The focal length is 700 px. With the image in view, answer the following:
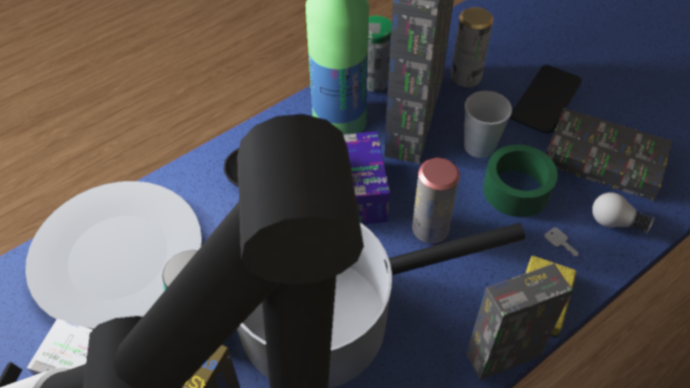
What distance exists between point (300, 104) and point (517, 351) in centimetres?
54.9

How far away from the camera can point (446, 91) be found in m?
1.199

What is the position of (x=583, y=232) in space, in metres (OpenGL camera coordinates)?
(0.344, -0.056, -1.023)

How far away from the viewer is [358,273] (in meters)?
0.980

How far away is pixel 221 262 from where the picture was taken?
14.70 inches

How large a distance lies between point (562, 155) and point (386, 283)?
372 mm

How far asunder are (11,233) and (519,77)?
4.606ft

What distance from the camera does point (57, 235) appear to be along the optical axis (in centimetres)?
101.0

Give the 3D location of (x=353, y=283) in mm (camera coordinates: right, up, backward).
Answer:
(11, -122, -970)

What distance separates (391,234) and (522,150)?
23.7cm

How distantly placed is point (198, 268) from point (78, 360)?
57.9cm

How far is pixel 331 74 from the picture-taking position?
1021mm

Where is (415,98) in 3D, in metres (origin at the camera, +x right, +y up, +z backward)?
(0.100, 0.134, -0.994)

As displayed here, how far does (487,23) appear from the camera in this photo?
3.614ft

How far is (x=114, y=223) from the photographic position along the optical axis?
40.66 inches

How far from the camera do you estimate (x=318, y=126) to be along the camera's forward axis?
1.210 feet

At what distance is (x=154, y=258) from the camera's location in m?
0.996
